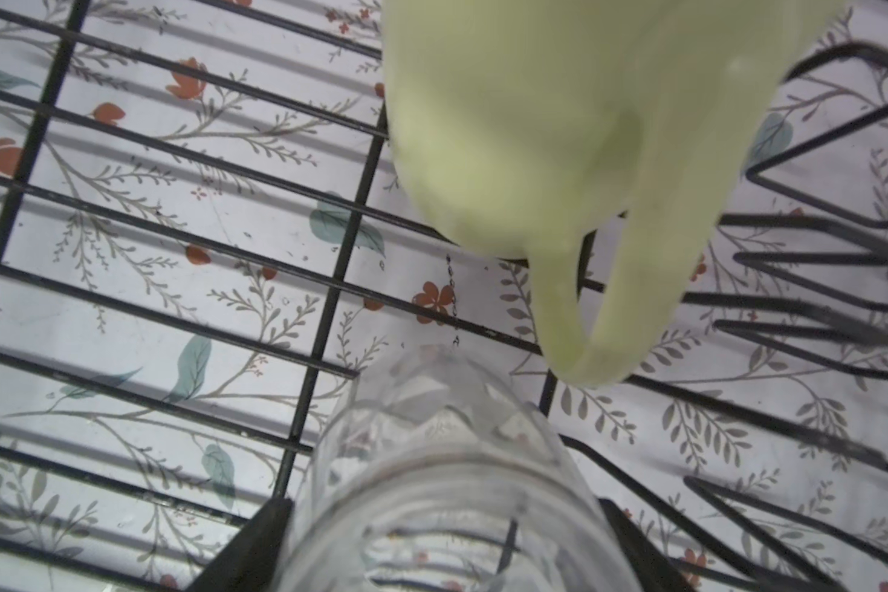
How far laterally do the gripper fingers have to travel to be aligned with the rack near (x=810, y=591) in mm? Tell me briefly.
150 millimetres right.
Would the rack remain out ahead of the end effector after it moves 47 millimetres forward? Yes or no?
no
